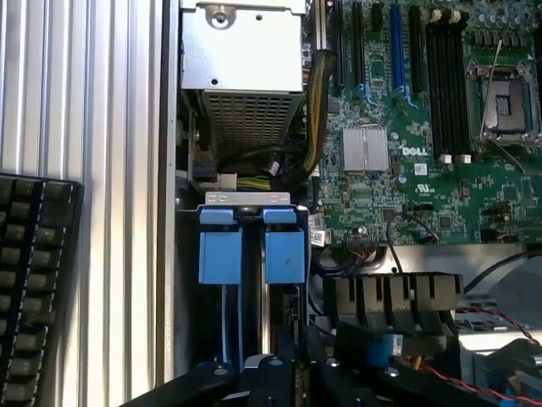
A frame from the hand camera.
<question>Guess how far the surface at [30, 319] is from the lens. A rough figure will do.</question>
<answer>27 cm</answer>
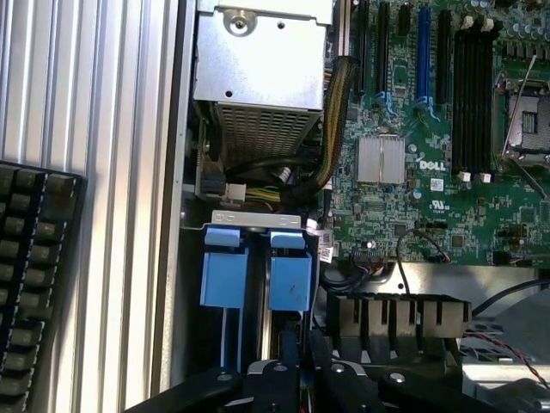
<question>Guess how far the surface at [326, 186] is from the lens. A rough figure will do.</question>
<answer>25 cm</answer>
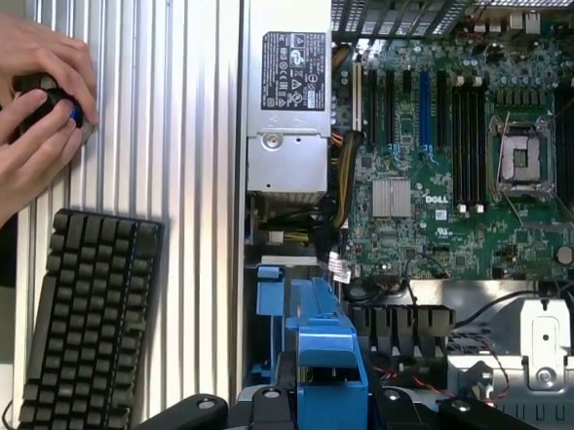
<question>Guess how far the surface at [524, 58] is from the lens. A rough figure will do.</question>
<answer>44 cm</answer>
